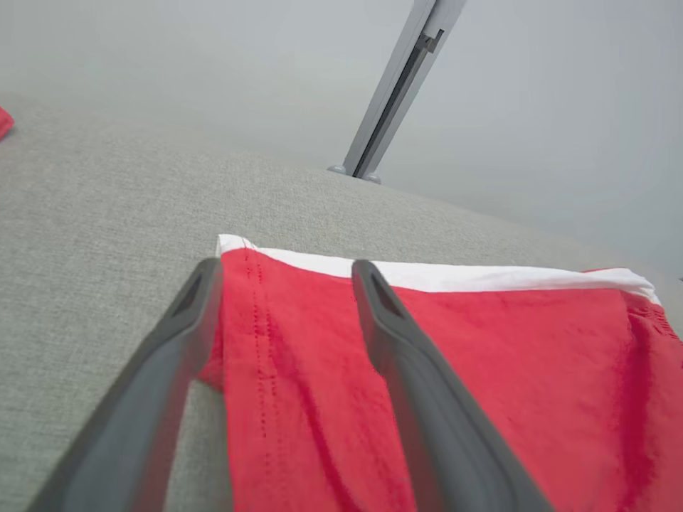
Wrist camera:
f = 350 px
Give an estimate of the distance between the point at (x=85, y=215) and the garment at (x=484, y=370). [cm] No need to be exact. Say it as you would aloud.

Twenty-five centimetres.

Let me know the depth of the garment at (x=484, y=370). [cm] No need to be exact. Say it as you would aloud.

Twenty centimetres.

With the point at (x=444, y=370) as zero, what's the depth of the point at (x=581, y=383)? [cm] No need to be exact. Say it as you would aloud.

Fifteen centimetres.

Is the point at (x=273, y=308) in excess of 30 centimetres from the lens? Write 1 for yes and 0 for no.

0

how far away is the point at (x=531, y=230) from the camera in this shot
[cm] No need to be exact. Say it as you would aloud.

Forty-four centimetres.

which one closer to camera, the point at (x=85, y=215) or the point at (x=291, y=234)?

The point at (x=85, y=215).

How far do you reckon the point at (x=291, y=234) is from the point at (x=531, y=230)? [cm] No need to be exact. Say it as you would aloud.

Thirty-three centimetres.

